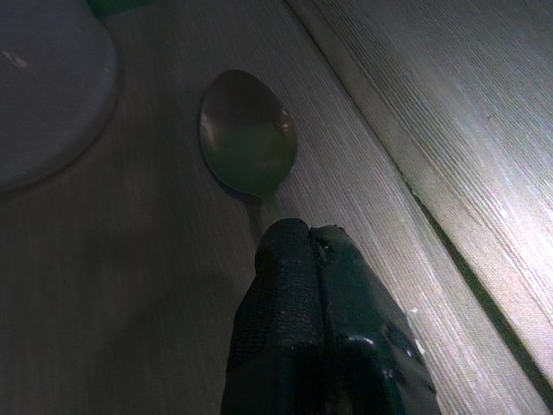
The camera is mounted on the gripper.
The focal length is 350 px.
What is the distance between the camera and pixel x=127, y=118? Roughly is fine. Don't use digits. eighteen centimetres
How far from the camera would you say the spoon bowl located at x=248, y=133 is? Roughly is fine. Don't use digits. sixteen centimetres
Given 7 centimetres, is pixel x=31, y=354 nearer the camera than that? no
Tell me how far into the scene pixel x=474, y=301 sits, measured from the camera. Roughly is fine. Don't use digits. fourteen centimetres
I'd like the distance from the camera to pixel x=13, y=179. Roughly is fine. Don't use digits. fourteen centimetres
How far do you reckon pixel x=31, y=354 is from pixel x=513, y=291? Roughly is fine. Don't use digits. nineteen centimetres
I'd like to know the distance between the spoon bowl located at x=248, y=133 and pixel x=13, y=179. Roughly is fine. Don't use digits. ten centimetres
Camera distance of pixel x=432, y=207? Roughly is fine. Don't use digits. fifteen centimetres
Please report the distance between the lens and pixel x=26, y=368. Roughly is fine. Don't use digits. fourteen centimetres
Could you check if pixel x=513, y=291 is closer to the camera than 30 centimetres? yes
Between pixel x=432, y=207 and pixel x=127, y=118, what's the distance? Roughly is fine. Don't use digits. fifteen centimetres
